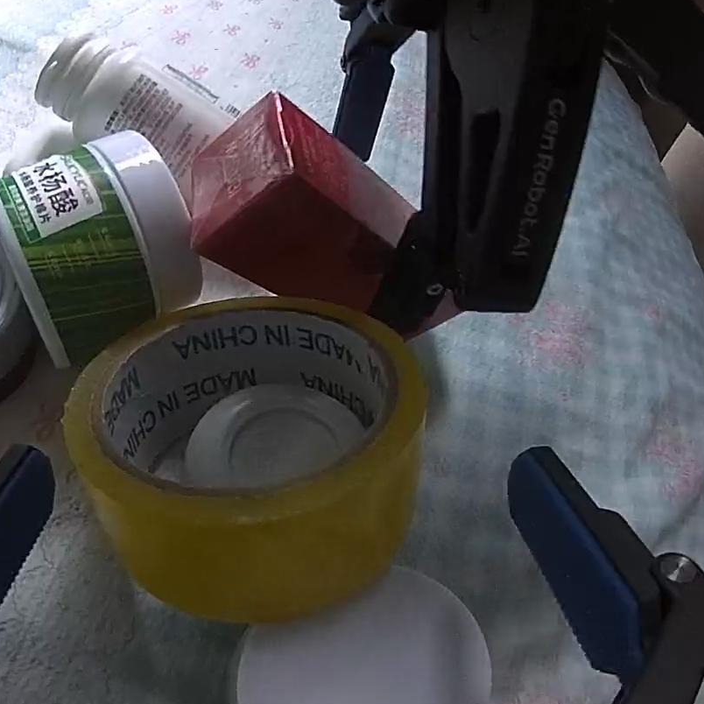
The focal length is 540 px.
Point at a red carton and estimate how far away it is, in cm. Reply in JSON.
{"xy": [289, 209], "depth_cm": 14.5}
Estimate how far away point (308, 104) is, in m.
0.298
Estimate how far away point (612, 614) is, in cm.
6.5
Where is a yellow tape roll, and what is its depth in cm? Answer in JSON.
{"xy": [279, 552], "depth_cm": 10.2}
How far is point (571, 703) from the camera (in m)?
0.136
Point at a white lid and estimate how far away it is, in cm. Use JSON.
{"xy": [362, 699], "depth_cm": 10.5}
